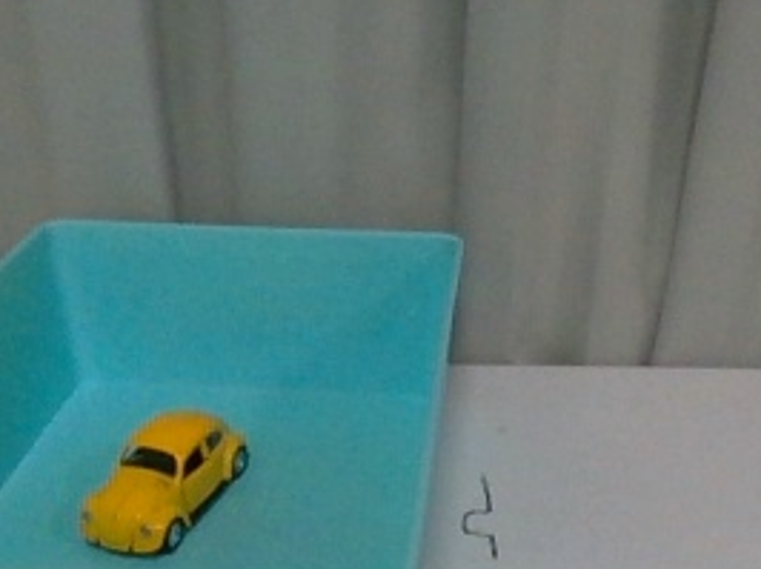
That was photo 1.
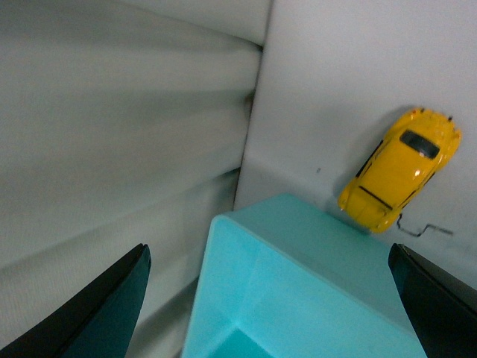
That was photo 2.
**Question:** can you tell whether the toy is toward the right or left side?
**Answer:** Right.

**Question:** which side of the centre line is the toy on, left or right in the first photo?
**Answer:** Left.

